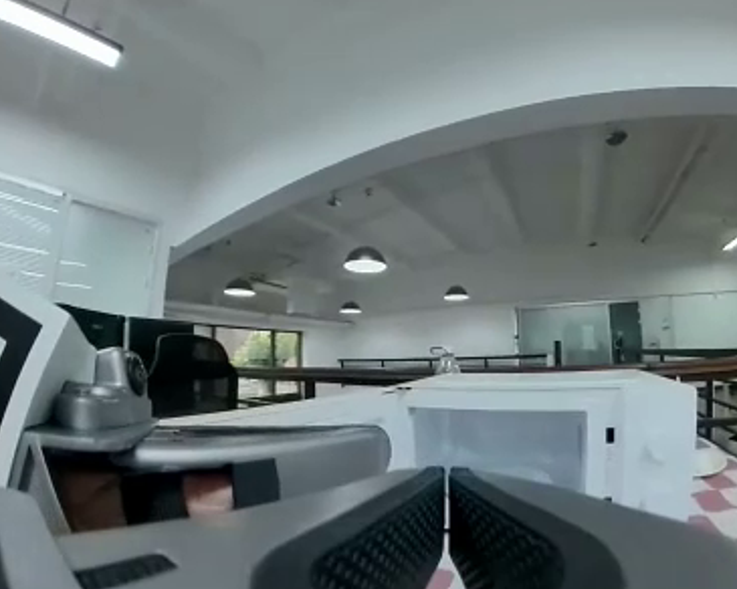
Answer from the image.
(1) I want to know how far the microwave seen at 542,428 is from the camera. Answer in feet. Just the number.
Solution: 1.8
(2) the depth at the spot at 586,331 in feet? Just the number.
Solution: 15.4
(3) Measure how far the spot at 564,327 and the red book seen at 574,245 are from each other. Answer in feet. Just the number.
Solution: red book not visible
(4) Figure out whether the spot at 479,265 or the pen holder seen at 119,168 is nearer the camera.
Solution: not in this picture
